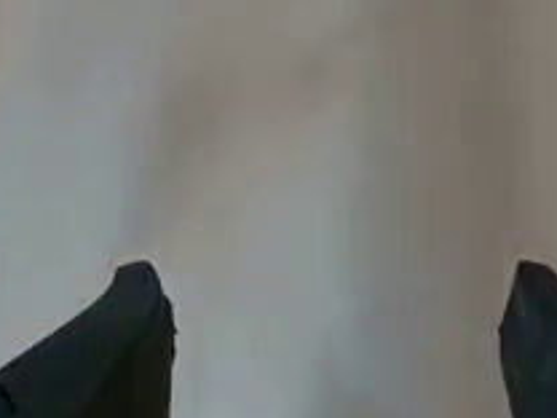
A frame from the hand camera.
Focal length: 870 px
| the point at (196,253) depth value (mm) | 177 |
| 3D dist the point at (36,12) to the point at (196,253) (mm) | 76 |
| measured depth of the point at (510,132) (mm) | 174 |
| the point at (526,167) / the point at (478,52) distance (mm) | 28 |
